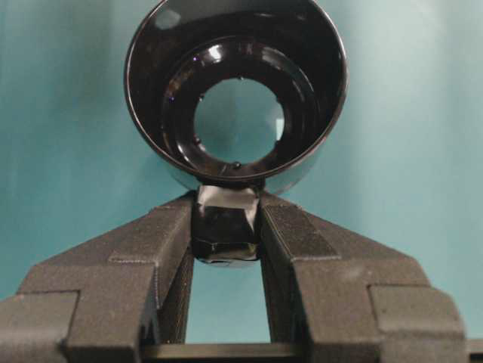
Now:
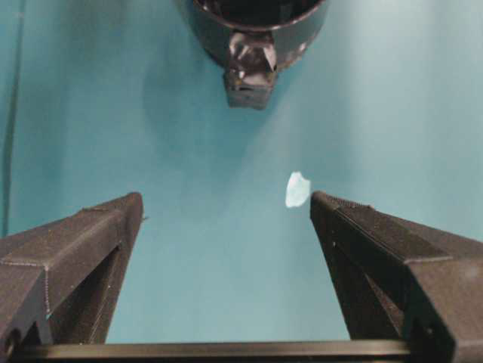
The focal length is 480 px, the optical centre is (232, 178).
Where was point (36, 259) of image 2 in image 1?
on the gripper
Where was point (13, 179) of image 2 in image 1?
out of view
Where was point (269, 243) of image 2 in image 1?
out of view
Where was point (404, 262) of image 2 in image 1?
on the gripper
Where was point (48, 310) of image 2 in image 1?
on the gripper
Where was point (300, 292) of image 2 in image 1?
out of view
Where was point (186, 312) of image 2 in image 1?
out of view
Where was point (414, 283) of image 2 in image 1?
on the gripper
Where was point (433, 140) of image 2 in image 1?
[454, 266]
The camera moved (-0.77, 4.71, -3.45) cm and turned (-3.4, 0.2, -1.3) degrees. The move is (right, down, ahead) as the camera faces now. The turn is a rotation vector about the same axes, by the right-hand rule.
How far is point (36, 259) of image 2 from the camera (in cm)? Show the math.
Same point in image 1: it moves with the camera, so can't triangulate
Depth by eye ≈ 9.7 cm
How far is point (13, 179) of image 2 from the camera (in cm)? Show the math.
Same point in image 1: out of view, so can't triangulate
Depth by eye ≈ 24.6 cm
